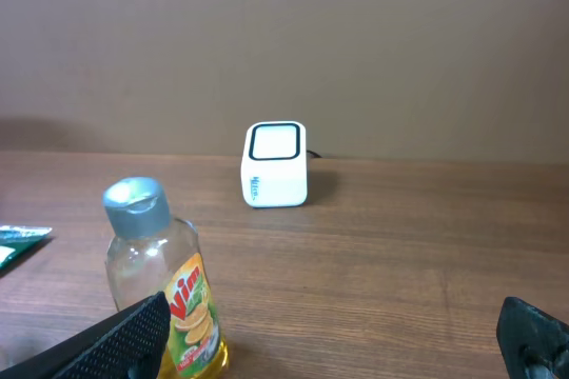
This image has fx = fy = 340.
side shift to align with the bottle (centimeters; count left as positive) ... 10.5
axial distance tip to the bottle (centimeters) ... 8.9
